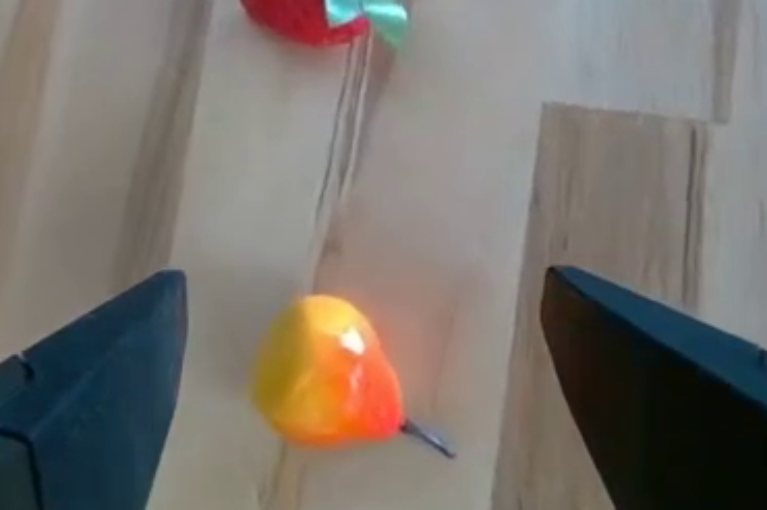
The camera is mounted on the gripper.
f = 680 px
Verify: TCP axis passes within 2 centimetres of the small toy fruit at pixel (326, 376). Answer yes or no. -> No.
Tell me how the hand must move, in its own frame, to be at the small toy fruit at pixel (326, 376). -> Left: 0.8 centimetres; down: 3.0 centimetres; forward: 1.7 centimetres.
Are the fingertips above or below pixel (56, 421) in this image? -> Above.
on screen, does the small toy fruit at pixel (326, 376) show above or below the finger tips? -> Below.
